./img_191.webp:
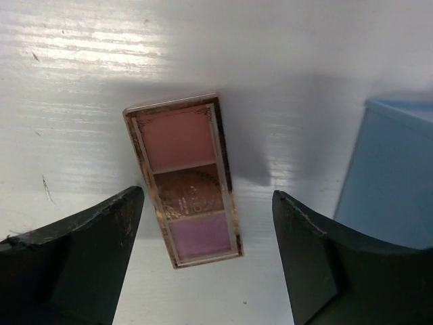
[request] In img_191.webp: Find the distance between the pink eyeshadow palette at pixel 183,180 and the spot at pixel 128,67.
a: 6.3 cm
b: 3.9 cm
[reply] a
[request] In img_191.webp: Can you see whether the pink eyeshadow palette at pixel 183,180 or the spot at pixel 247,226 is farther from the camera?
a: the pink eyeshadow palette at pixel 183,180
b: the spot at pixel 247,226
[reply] b
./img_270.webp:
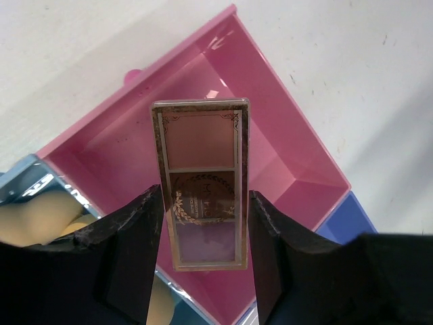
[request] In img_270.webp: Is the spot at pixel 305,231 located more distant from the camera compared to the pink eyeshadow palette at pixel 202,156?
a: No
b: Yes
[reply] a
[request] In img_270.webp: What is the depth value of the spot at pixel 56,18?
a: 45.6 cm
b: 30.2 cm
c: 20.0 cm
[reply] c
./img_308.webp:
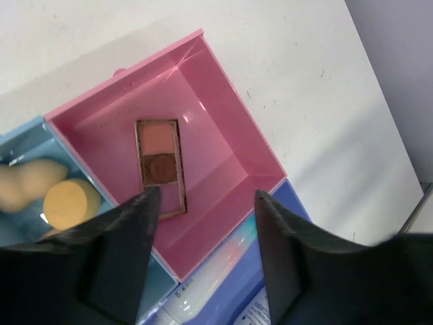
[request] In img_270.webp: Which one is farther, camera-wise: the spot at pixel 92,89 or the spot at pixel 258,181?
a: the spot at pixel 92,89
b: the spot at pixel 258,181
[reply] b
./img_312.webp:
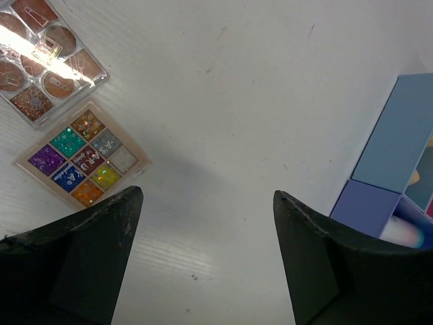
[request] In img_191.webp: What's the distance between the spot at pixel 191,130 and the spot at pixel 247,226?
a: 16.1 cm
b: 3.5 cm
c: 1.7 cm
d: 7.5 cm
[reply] d
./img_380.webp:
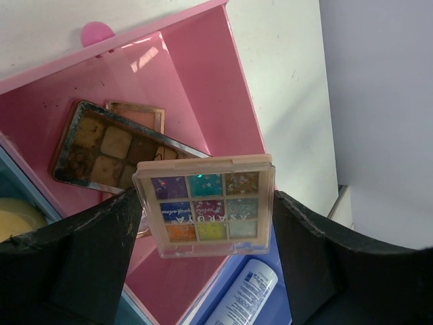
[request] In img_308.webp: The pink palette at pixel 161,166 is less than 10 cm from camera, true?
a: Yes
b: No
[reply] b
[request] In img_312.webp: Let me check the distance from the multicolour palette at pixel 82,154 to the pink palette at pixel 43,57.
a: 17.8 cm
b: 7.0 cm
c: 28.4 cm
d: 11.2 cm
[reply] b
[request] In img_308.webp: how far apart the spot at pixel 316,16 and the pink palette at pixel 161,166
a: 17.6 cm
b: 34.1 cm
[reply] b
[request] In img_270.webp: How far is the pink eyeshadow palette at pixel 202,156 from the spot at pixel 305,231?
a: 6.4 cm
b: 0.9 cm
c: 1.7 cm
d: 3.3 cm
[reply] a
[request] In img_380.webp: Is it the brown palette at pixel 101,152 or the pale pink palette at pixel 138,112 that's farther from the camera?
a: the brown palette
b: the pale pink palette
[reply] b
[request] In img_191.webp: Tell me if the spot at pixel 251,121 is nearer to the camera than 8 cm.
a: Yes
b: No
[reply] b
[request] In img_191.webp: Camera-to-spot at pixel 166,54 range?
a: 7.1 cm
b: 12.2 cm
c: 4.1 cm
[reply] b
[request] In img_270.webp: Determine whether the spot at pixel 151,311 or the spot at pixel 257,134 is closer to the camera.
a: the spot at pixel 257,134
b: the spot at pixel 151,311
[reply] b
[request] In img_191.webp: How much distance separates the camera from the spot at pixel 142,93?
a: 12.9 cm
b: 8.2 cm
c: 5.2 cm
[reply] a
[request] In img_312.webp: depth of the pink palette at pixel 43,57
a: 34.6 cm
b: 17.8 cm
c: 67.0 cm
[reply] b
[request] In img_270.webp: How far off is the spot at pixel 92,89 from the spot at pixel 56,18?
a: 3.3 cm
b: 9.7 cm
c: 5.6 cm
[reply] c
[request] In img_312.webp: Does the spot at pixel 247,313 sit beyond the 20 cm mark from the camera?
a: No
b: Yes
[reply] b
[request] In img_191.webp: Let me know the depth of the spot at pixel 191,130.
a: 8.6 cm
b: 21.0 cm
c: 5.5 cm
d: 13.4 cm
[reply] d
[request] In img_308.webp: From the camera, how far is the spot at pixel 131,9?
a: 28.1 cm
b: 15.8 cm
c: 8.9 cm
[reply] a
